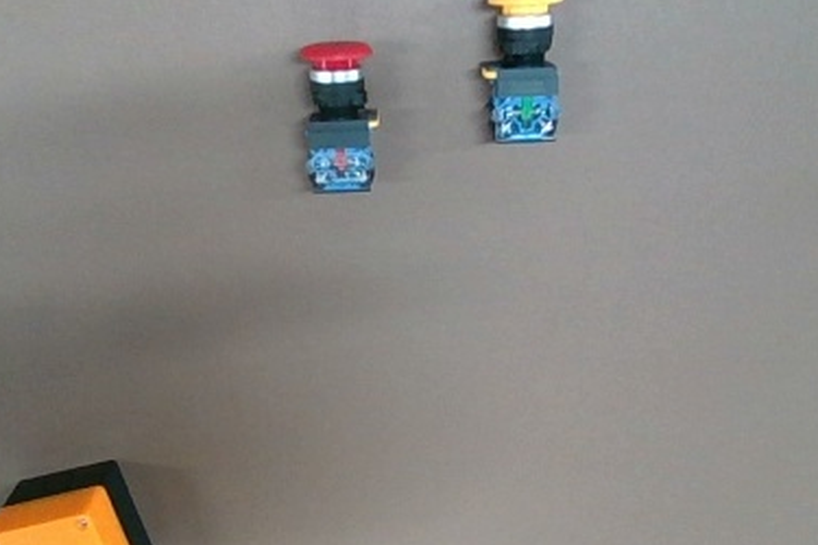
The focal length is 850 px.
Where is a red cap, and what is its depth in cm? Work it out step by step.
Location: (334, 55)
Edge pixels: (302, 56), (365, 56)
Size in the image = 365 - 302 = 63 px
Actual size ≈ 3.3 cm
Depth = focal length × actual size / size in the image = 850 × 3.3 / 63 = 44.5 cm
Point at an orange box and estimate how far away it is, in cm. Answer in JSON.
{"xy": [66, 543], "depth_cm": 49.9}
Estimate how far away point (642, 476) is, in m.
0.55
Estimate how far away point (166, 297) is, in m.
0.51
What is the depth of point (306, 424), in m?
0.54
